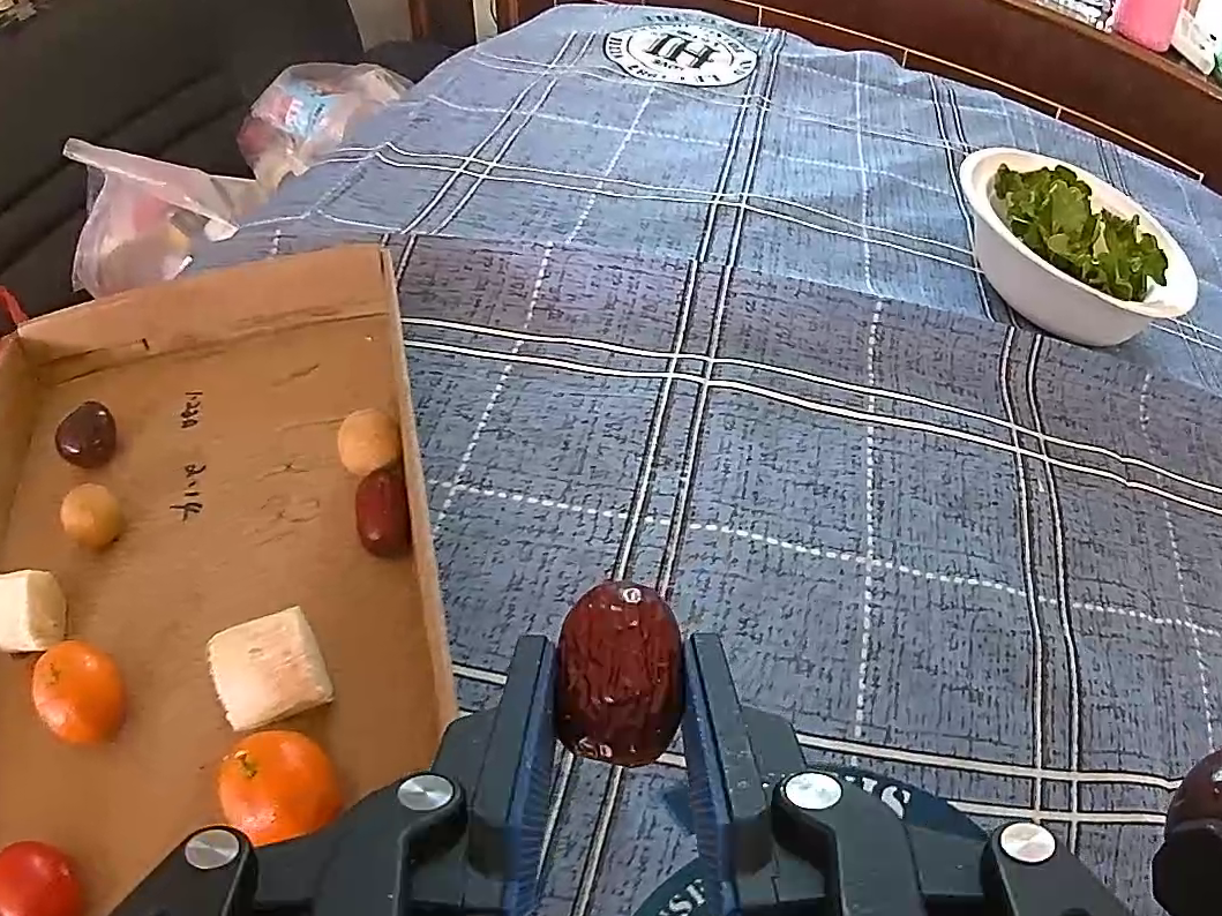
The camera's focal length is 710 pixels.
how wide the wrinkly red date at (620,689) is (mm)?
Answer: 21 millimetres
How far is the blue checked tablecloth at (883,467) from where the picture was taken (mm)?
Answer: 272 millimetres
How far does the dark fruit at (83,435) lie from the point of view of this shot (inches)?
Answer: 9.4 inches
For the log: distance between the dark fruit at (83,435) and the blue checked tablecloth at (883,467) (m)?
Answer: 0.333 metres
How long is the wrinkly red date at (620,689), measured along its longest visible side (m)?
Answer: 0.031 metres
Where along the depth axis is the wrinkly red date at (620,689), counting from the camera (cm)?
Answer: 11.0 centimetres
